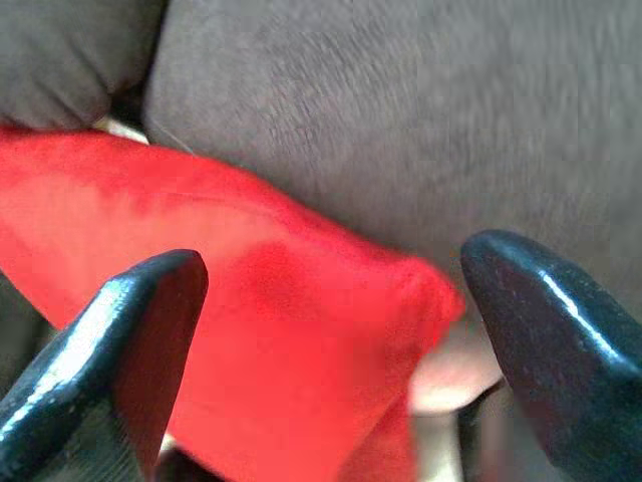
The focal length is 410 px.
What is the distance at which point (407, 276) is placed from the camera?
0.131 metres

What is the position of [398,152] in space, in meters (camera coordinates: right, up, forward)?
(0.028, 0.028, 0.142)

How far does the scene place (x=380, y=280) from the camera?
0.134 m

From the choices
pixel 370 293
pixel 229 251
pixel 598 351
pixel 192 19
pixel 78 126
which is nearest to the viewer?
pixel 598 351

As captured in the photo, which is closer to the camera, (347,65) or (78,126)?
(347,65)

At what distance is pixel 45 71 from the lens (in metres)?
0.225

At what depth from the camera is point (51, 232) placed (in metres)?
0.217

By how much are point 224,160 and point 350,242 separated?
9.2cm

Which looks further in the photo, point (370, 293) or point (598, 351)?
point (370, 293)

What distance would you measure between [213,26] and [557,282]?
20.2 cm

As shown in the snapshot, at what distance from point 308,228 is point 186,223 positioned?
55mm

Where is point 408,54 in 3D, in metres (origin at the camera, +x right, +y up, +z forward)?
(0.029, 0.058, 0.133)

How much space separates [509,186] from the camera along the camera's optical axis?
0.407ft

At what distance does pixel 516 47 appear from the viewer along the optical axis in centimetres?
11.2

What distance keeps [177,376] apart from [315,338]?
65 mm

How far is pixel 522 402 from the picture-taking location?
78mm

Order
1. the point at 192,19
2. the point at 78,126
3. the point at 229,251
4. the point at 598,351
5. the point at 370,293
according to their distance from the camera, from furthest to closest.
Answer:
the point at 78,126
the point at 192,19
the point at 229,251
the point at 370,293
the point at 598,351

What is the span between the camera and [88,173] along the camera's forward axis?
8.53 inches

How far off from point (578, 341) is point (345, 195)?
0.109 meters

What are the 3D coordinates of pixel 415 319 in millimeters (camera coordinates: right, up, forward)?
(31, -29, 132)

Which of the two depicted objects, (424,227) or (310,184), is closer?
(424,227)

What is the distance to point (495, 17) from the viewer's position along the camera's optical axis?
0.377 feet

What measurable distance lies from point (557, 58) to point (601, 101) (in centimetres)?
1.6
